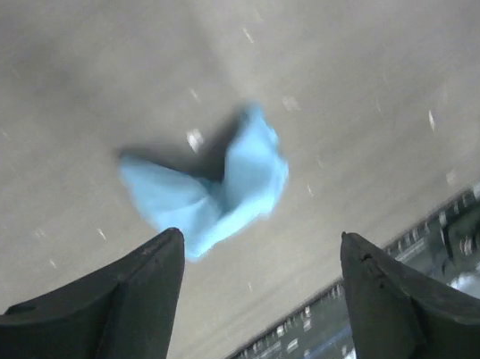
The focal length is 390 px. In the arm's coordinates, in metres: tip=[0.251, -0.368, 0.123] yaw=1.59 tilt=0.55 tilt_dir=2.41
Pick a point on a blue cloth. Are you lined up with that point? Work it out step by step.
Blue cloth: pixel (205, 207)
Where the gripper would land: (195, 143)
Offset right in the picture ≈ -0.006 m (measured in the arm's xy plane; from this camera angle, the point appears right of the landing spot)
Offset up in the picture ≈ -0.023 m
Picture right, in the arm's axes = (cos(yaw), sin(yaw)) = (cos(1.59), sin(1.59)) = (-0.019, 1.000)
Picture up, in the arm's axes = (-sin(yaw), cos(yaw)) = (-1.000, -0.019)
Move = offset right * picture right + offset up * picture up = -0.006 * (-0.019, 1.000) + (-0.023) * (-1.000, -0.019) = (0.023, -0.006) m
New position = tip + move = (0.251, -0.368) + (0.023, -0.006) = (0.274, -0.374) m
Distance to move = sqrt(0.023^2 + (-0.006)^2) = 0.024 m
Lined up (within 0.02 m)? 0.024 >= 0.02, so no
